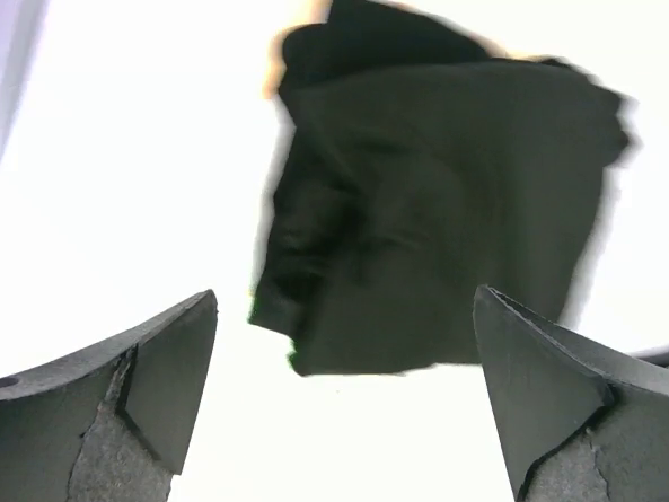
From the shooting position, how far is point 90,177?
348 mm

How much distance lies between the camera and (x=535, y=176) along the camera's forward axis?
32.5 centimetres

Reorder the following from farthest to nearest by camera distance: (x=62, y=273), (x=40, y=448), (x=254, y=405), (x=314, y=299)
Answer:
(x=254, y=405) > (x=62, y=273) > (x=314, y=299) > (x=40, y=448)

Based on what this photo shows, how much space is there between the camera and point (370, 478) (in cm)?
41.4

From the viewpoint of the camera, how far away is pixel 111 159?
0.348 metres

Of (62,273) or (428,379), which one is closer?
(62,273)

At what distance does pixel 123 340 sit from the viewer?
102 millimetres

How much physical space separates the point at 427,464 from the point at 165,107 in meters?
0.395

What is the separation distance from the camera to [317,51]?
31.6cm

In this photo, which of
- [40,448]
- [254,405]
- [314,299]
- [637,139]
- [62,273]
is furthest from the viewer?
[637,139]

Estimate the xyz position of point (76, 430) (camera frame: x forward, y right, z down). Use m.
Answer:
(0.074, -0.043, 0.030)

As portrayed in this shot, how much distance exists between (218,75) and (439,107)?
17.8 cm

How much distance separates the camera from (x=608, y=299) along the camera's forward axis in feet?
1.426

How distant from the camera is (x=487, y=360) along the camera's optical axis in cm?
13.4

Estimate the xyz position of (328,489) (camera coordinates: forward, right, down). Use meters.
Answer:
(0.408, -0.005, 0.220)

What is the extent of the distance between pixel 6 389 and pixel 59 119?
335 mm

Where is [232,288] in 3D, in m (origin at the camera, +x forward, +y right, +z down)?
(0.374, -0.085, 0.031)

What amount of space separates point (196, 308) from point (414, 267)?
0.204 meters

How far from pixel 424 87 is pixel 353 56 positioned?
56 millimetres

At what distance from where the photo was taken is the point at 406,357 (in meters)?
0.319

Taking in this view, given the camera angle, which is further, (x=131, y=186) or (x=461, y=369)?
(x=461, y=369)

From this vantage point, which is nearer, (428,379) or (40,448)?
(40,448)

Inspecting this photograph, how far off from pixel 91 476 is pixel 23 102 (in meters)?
0.354
